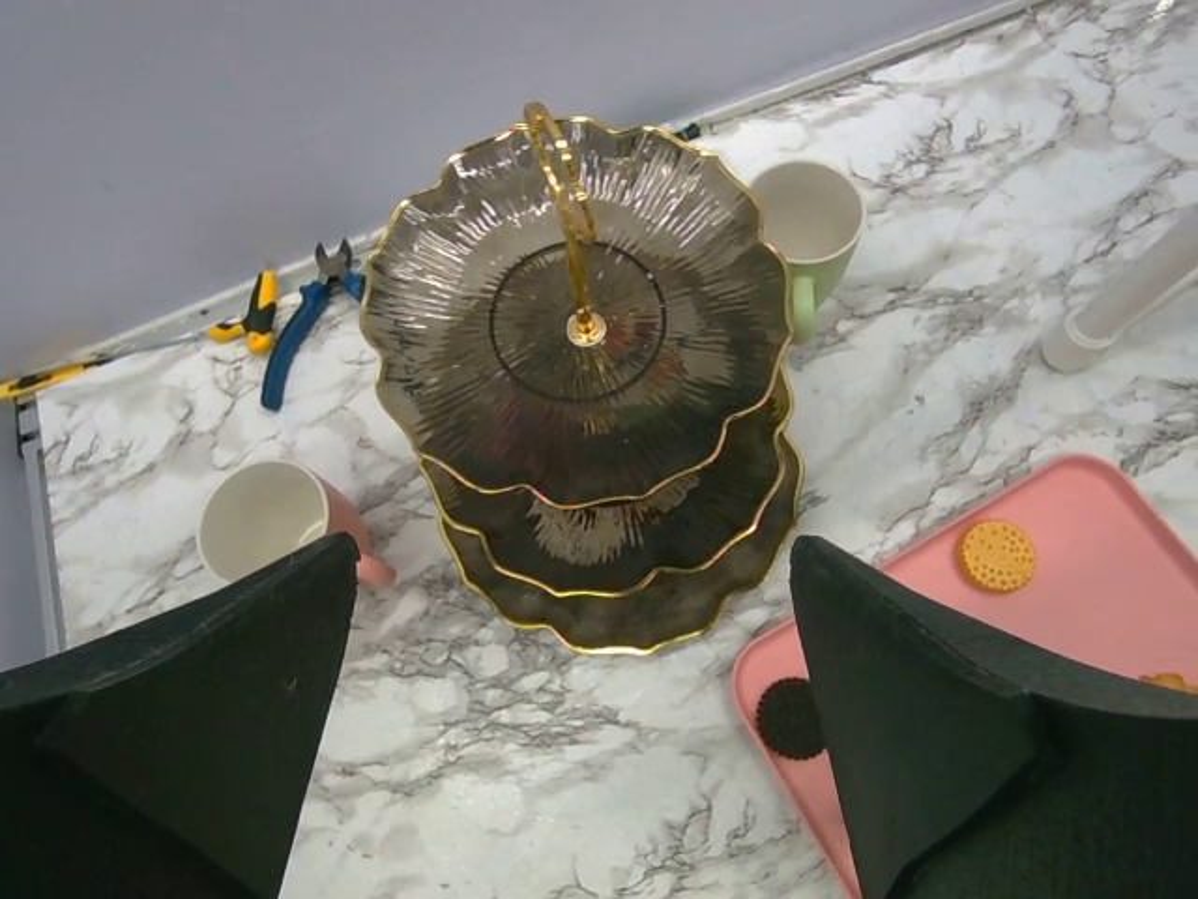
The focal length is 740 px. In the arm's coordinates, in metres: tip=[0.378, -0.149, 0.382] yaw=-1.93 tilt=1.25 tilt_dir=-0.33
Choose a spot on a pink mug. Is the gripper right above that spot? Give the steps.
Pink mug: at (272, 506)
Going straight down, the gripper lands at: (634, 686)
Gap right in the image ~ -0.239 m
Gap up in the image ~ 0.112 m
Image right, in the arm's axes = (cos(yaw), sin(yaw)) = (cos(-1.93), sin(-1.93)) = (-0.352, -0.936)
Image up, in the arm's axes = (-sin(yaw), cos(yaw)) = (0.936, -0.352)
Move = gap right * image right + gap up * image up = -0.239 * (-0.352, -0.936) + 0.112 * (0.936, -0.352) = (0.189, 0.184) m
Goal = tip + move = (0.378, -0.149) + (0.189, 0.184) = (0.567, 0.035) m
Length of the move = sqrt(0.189**2 + 0.184**2) = 0.264 m
Lined up (within 0.02 m)? 0.264 >= 0.02, so no
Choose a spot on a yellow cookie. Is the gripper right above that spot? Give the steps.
Yellow cookie: at (996, 551)
Going straight down, the gripper lands at: (634, 686)
Gap right in the image ~ 0.242 m
Gap up in the image ~ 0.081 m
Image right, in the arm's axes = (cos(yaw), sin(yaw)) = (cos(-1.93), sin(-1.93)) = (-0.352, -0.936)
Image up, in the arm's axes = (-sin(yaw), cos(yaw)) = (0.936, -0.352)
Move = gap right * image right + gap up * image up = 0.242 * (-0.352, -0.936) + 0.081 * (0.936, -0.352) = (-0.009, -0.255) m
Goal = tip + move = (0.378, -0.149) + (-0.009, -0.255) = (0.369, -0.404) m
Length of the move = sqrt((-0.009)**2 + (-0.255)**2) = 0.255 m
Lined up (within 0.02 m)? 0.255 >= 0.02, so no
